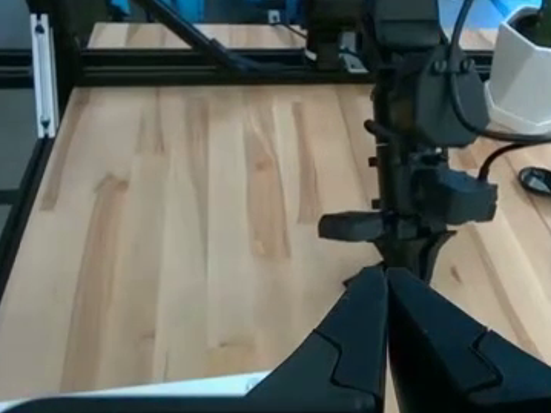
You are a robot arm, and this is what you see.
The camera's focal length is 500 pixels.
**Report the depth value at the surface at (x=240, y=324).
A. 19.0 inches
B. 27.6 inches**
A

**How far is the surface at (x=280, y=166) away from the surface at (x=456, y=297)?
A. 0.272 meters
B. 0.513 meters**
A

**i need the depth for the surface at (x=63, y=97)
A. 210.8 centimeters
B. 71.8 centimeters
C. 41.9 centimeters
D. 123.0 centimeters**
B

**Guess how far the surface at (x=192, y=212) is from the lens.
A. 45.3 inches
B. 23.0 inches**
B

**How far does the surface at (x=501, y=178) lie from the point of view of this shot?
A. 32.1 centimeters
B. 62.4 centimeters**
B

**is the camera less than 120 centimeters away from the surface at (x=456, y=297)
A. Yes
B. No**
A

